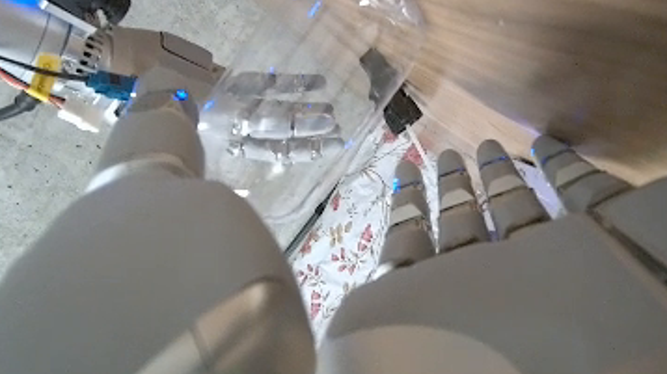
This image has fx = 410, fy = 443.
Operator: Is it more than 0.3 m from the camera to the spot at (459, 21)? Return a boolean.
Robot: false
Operator: In this picture, how far from the camera is the spot at (567, 106) (metres)? Digits only.
Robot: 0.145
Operator: When you look at this photo, can you tell me which of the two, the spot at (552, 41) or the spot at (520, 60), is positioned farther away from the camera that took it?
Robot: spot at (520, 60)
